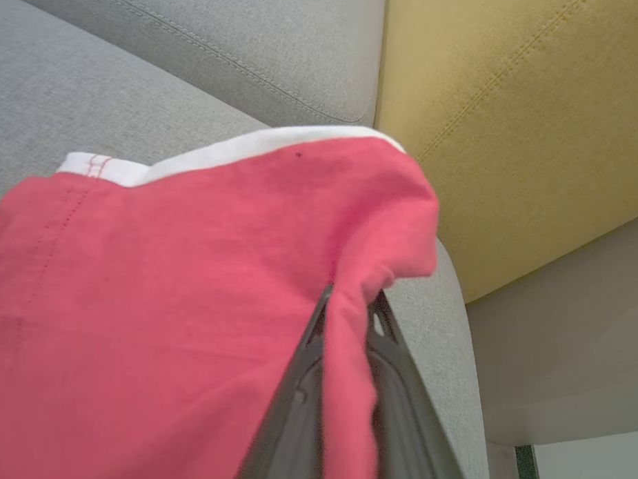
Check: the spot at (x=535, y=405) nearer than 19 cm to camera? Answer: No.
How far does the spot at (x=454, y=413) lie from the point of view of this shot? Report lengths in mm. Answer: 240 mm.
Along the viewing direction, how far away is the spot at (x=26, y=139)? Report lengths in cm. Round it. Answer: 19 cm.
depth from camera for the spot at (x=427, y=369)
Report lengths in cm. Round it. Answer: 25 cm.
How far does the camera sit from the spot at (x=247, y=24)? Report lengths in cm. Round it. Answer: 43 cm.
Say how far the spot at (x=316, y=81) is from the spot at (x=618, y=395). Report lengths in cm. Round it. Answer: 57 cm.
